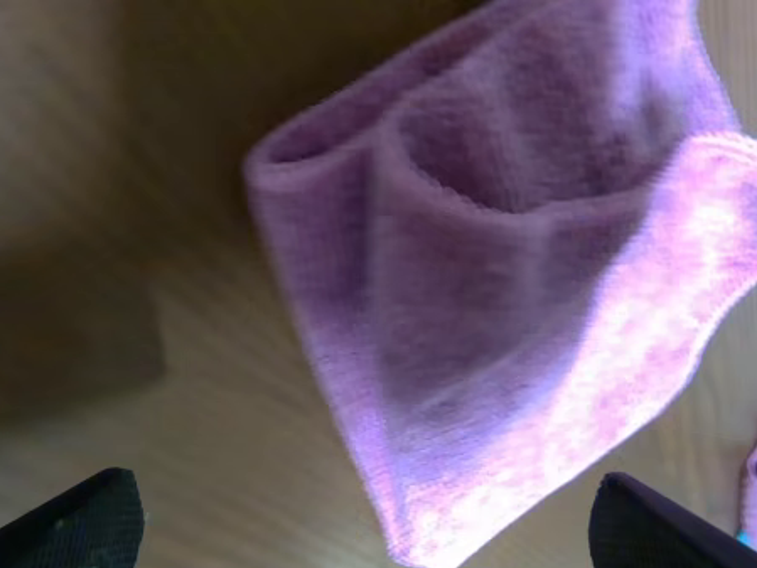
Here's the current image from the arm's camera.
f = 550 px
### From the wrist camera's point of view, how high or low is the lilac terry cloth at (x=542, y=150) relative to the gripper's aim?
Nudge it 2 in up.

### How far ahead along the tool axis is the lilac terry cloth at (x=542, y=150) from the TCP?
Roughly 2 in.

### The lilac terry cloth at (x=542, y=150), relative to the gripper: left side or right side?
Right, as far as I can tell.

